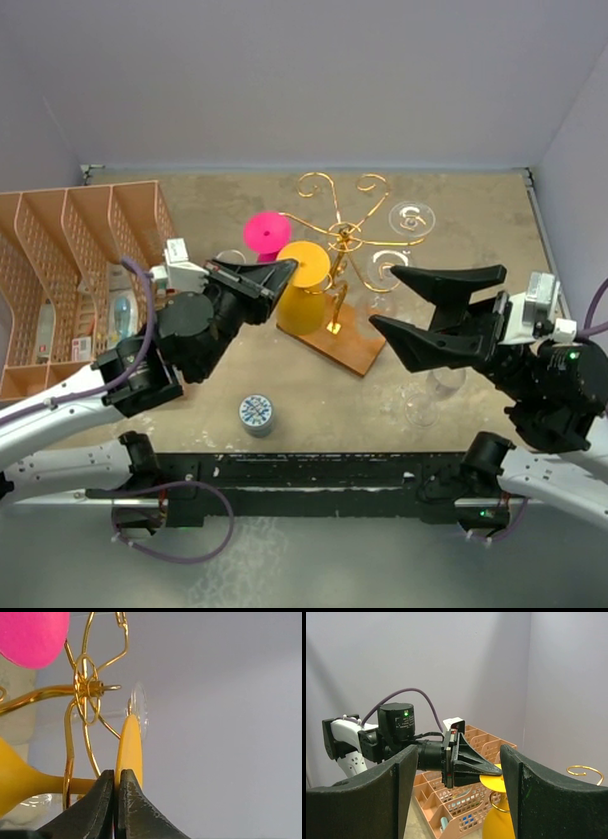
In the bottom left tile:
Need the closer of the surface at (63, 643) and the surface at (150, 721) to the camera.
The surface at (63, 643).
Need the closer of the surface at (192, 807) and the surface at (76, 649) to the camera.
The surface at (192, 807).
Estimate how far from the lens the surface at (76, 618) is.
0.921 metres.
